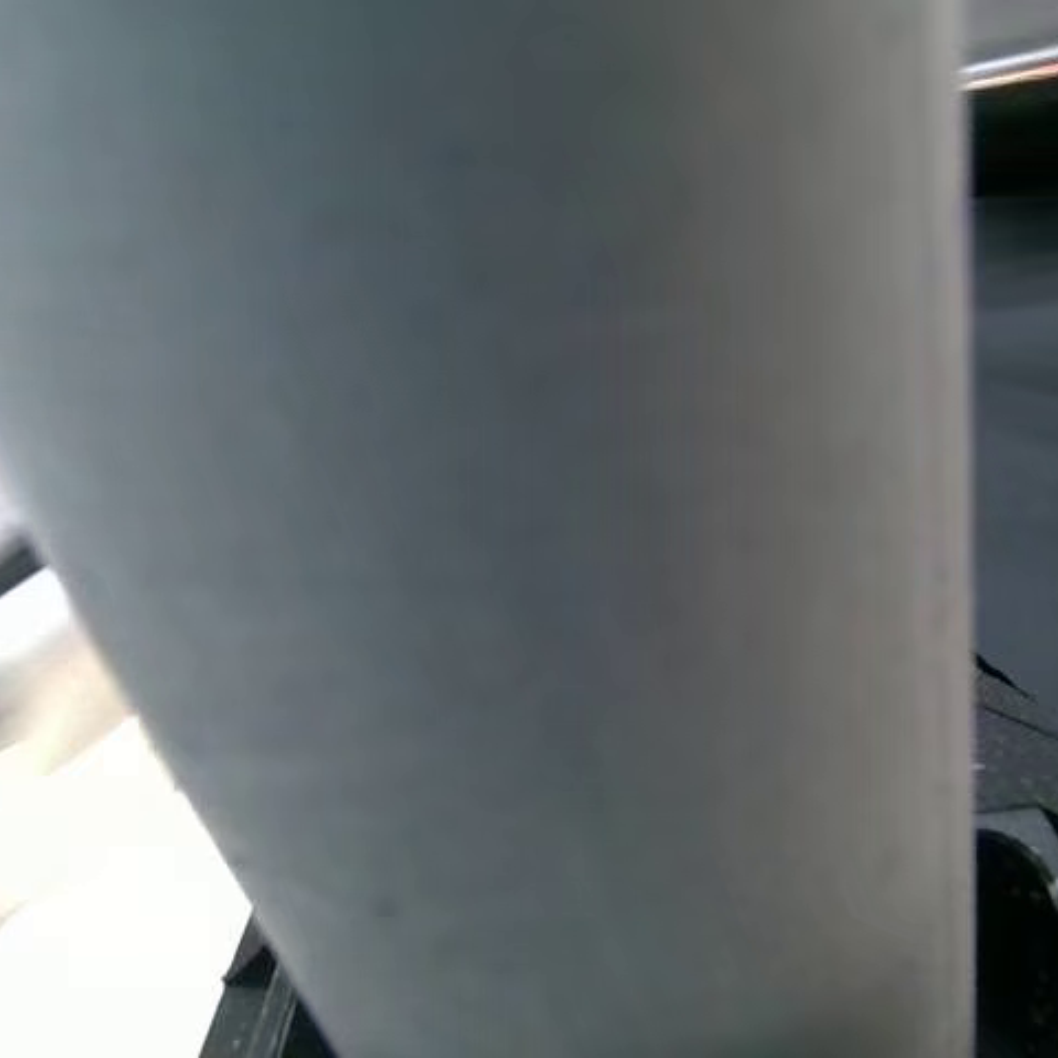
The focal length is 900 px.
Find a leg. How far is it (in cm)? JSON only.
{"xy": [497, 508], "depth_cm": 4.9}
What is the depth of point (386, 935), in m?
0.061
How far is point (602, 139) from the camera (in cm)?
4.4
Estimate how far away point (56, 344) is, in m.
0.048
